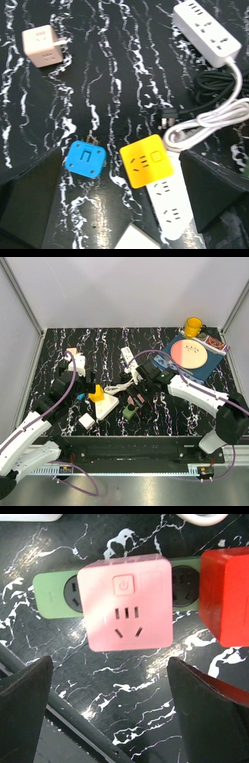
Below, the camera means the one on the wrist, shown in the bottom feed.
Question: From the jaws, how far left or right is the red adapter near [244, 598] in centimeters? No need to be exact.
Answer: Right 8 cm.

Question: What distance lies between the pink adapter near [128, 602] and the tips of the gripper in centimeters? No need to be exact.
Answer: 4 cm.

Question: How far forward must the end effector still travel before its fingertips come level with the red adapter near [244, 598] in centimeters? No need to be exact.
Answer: 2 cm.

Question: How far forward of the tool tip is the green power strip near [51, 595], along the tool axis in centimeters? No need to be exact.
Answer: 8 cm.

